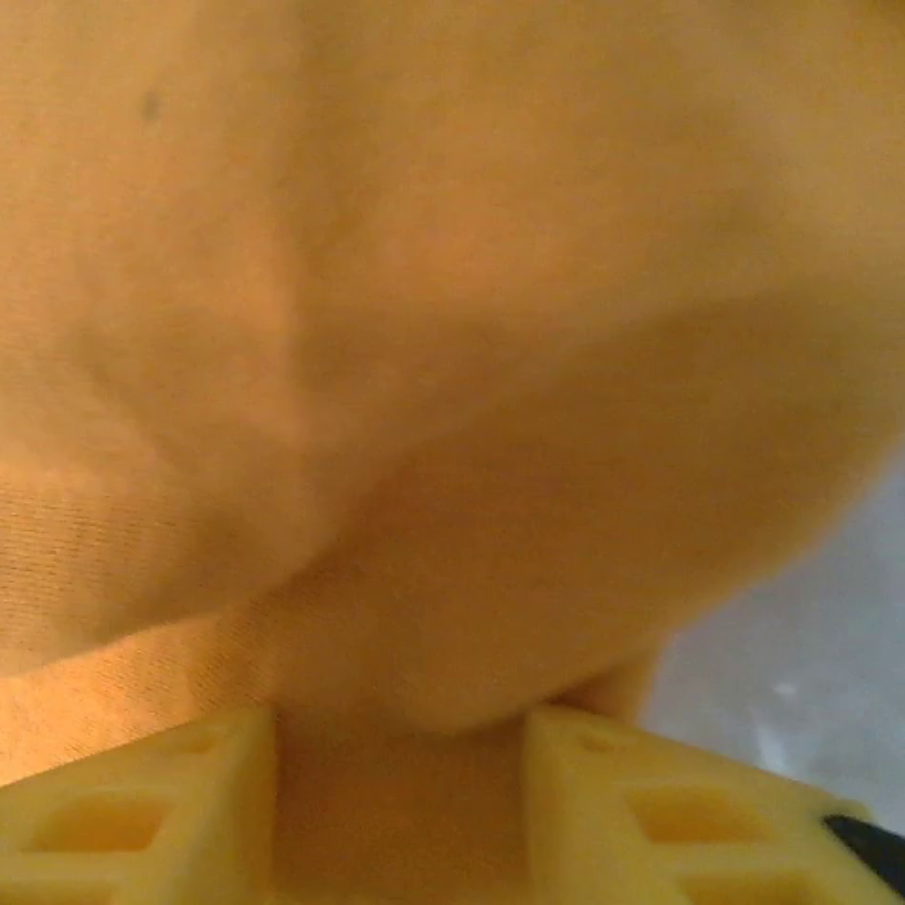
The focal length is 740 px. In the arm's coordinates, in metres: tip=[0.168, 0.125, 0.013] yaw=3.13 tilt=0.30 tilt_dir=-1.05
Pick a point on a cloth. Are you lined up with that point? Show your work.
Cloth: pixel (355, 366)
Going straight down, the gripper lands at: (403, 733)
Gap right in the image ~ -0.006 m
Gap up in the image ~ 0.047 m
Image right, in the arm's axes = (cos(yaw), sin(yaw)) = (cos(3.13), sin(3.13)) = (-1.000, 0.012)
Image up, in the arm's axes = (-sin(yaw), cos(yaw)) = (-0.012, -1.000)
Move = gap right * image right + gap up * image up = -0.006 * (-1.000, 0.012) + 0.047 * (-0.012, -1.000) = (0.005, -0.047) m
Goal = tip + move = (0.168, 0.125) + (0.005, -0.047) = (0.173, 0.078) m
Distance to move = sqrt(0.005**2 + (-0.047)**2) = 0.047 m
Lined up (within 0.02 m)? 0.047 >= 0.02, so no
